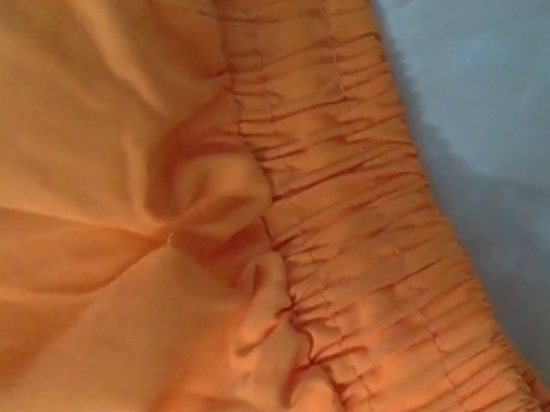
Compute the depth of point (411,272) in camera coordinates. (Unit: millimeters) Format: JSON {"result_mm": 145}
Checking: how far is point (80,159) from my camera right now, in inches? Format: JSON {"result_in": 5.7}
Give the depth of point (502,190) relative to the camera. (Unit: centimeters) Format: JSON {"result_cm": 15.5}
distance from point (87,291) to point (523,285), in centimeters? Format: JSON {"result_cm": 9.6}
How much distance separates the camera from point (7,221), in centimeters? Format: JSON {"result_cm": 14.7}
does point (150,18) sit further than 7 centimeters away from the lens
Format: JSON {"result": true}
